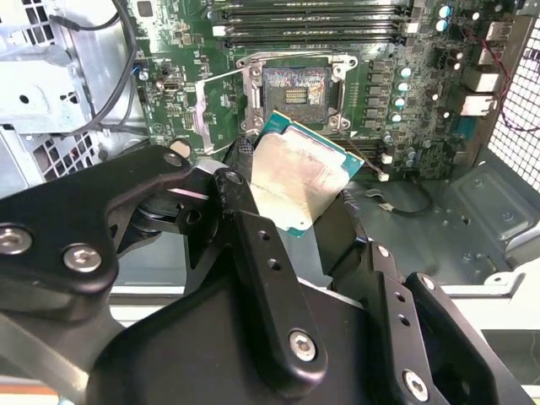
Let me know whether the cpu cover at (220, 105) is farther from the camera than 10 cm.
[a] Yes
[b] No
[a] Yes
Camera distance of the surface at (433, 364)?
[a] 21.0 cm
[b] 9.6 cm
[b] 9.6 cm
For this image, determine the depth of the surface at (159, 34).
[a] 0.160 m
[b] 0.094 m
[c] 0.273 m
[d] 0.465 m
[c] 0.273 m
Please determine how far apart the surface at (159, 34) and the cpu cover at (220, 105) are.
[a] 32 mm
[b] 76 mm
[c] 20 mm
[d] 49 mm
[b] 76 mm
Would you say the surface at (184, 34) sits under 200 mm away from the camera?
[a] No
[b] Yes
[a] No
